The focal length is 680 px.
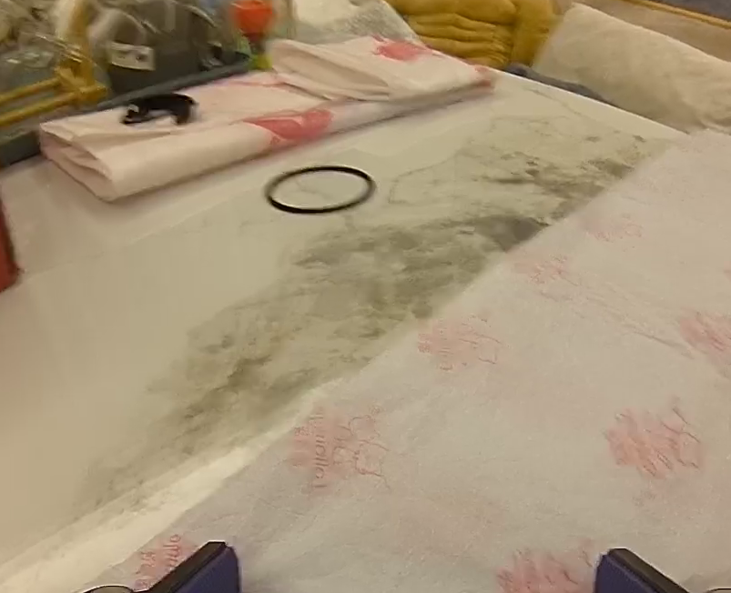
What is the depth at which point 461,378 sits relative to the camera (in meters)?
0.210

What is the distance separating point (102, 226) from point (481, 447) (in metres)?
0.229

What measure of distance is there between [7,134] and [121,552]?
0.410 m

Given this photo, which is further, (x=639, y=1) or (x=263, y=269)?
(x=639, y=1)

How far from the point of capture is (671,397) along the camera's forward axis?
19.7 centimetres

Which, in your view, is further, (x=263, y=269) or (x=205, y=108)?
(x=205, y=108)

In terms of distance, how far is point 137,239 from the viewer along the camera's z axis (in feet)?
1.010

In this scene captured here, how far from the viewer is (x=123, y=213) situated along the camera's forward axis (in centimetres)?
33.3

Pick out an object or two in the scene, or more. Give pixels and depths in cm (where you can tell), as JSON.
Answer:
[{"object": "marble table", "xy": [55, 386], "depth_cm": 22.2}, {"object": "white shopping bag", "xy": [555, 358], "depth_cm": 21.5}, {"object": "black ring", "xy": [320, 190]}]

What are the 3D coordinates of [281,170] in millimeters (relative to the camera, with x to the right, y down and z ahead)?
(-46, -69, 365)

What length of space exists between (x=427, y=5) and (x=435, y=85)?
1309 millimetres

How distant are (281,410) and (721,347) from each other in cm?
15.2

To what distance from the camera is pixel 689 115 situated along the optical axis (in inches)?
45.45

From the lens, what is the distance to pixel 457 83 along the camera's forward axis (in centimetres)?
45.3

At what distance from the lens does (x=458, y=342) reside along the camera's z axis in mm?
223

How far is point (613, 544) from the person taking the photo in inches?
6.16

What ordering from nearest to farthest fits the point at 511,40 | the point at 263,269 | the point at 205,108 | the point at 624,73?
the point at 263,269, the point at 205,108, the point at 624,73, the point at 511,40

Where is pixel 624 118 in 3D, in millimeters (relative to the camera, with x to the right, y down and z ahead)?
(179, -130, 446)
